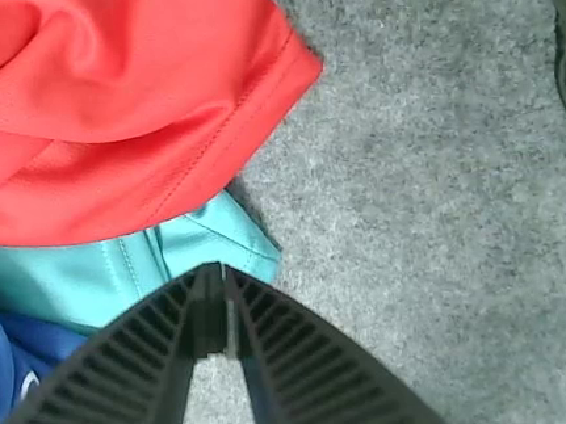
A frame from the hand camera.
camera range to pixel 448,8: 22.4 centimeters
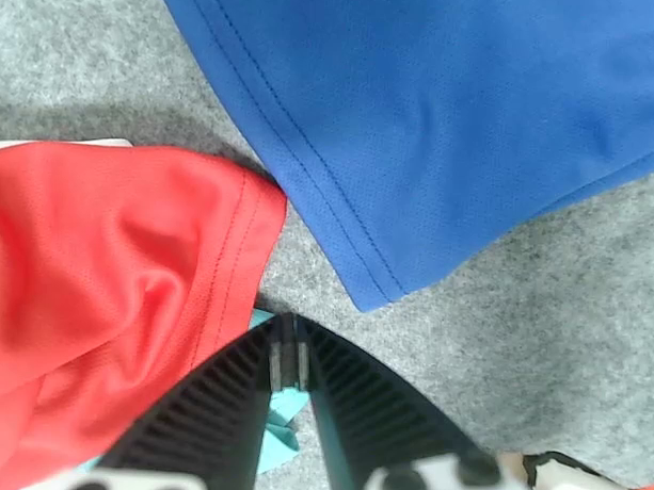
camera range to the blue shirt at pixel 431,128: 17.1 centimeters
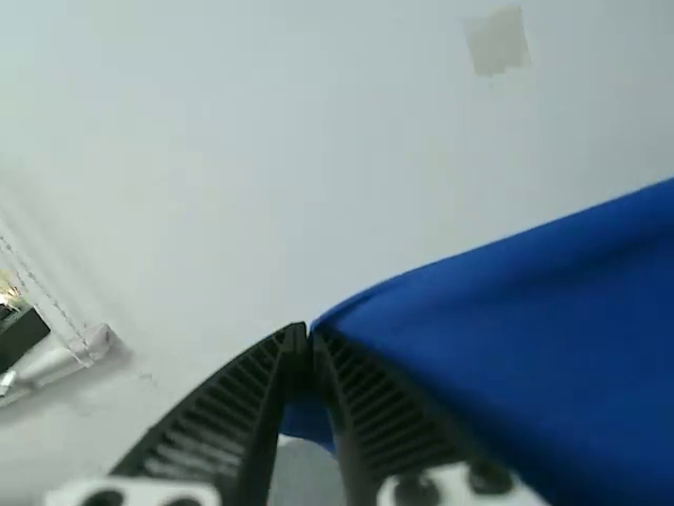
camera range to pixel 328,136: 53.4 centimeters
